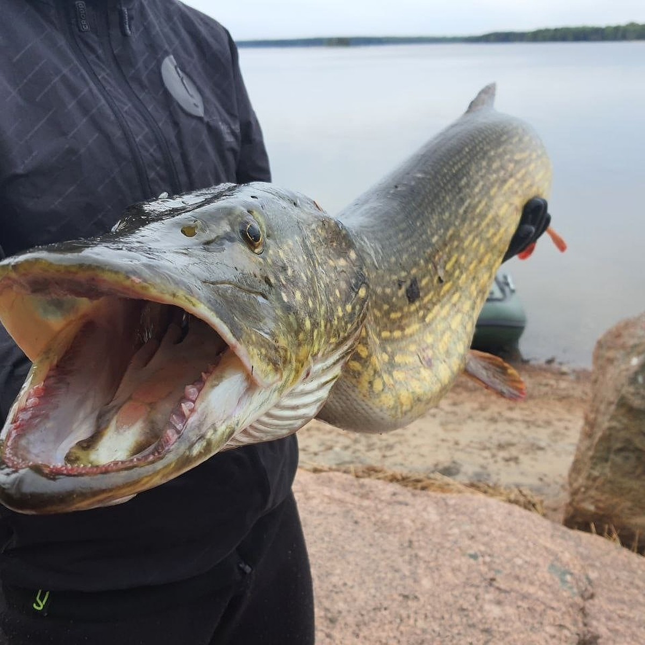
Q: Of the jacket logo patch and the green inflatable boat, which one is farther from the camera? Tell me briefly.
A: Probably the green inflatable boat.
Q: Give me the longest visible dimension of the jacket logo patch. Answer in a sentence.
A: It measures roughly 9 cm.
